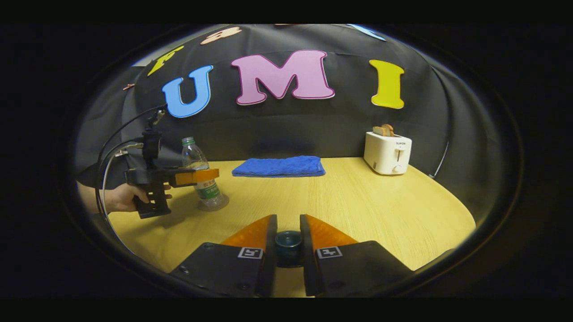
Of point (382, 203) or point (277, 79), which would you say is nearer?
point (382, 203)

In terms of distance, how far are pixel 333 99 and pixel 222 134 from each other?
52.9 cm

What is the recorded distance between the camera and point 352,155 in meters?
0.646

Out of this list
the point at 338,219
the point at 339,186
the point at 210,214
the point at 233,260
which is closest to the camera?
the point at 233,260

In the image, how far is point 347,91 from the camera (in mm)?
481

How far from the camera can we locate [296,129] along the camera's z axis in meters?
0.597

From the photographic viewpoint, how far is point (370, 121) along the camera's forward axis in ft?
1.763

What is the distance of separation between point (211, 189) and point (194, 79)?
2.002 feet

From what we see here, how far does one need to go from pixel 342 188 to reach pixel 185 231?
45.1cm

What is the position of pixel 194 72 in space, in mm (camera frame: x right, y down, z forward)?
(-449, -511, 441)

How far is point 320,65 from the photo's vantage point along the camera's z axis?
435mm

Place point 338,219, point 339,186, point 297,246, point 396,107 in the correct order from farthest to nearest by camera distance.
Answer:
1. point 396,107
2. point 339,186
3. point 338,219
4. point 297,246

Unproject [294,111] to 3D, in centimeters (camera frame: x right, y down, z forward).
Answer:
(3.1, -25.1, 55.3)

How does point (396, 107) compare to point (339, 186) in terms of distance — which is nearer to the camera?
point (339, 186)

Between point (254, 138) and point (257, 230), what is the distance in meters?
0.571

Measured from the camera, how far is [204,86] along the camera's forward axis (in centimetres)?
48.2

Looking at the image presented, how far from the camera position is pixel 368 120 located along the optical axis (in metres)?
0.537

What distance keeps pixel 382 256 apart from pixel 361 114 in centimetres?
62.8

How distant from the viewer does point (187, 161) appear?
10.79 inches

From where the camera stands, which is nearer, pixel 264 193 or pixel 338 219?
pixel 338 219

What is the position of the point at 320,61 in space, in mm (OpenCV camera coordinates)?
(134, -476, 426)

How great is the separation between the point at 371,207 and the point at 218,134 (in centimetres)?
69.4

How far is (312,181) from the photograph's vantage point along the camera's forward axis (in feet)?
1.545
